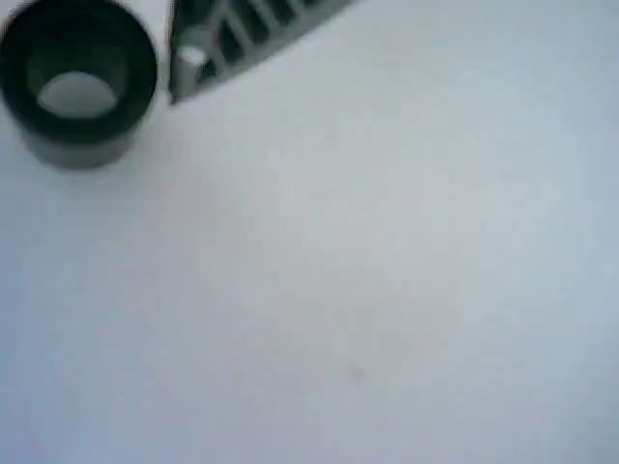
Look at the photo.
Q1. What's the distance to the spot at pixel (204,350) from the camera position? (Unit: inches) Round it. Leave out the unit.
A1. 7

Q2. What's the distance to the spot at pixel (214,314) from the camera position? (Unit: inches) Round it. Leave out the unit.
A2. 7

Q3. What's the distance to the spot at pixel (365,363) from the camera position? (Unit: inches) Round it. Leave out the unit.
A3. 7

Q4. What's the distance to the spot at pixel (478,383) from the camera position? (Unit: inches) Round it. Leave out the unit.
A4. 7

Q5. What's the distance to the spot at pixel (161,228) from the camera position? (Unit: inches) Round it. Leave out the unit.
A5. 7

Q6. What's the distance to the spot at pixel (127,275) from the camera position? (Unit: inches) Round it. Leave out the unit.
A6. 7

